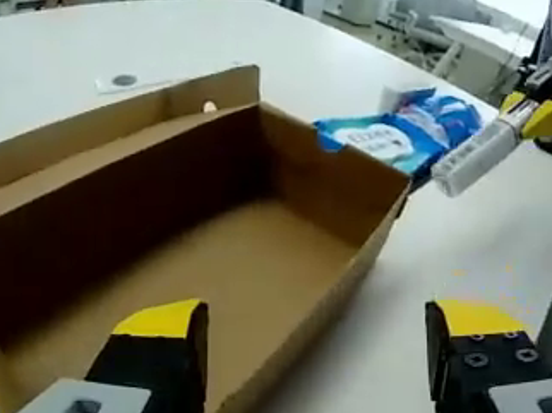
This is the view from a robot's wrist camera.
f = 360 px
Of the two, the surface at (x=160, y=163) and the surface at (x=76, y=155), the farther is the surface at (x=76, y=155).
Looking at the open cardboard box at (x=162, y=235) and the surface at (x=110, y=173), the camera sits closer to the surface at (x=110, y=173).
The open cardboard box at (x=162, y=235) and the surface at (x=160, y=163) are 6.6 cm apart.
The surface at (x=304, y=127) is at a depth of 29.4 cm.
